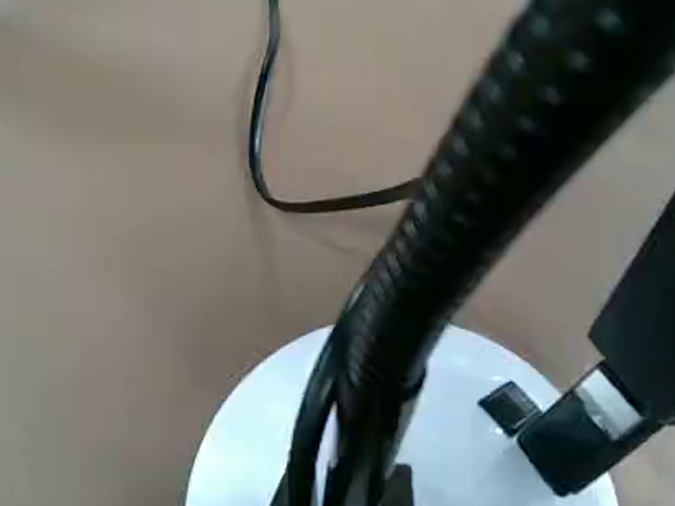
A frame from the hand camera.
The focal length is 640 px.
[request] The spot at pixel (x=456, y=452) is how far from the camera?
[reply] about 0.209 m
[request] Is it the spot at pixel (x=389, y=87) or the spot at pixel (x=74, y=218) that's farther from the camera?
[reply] the spot at pixel (x=389, y=87)
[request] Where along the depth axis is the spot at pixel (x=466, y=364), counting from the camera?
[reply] about 0.231 m
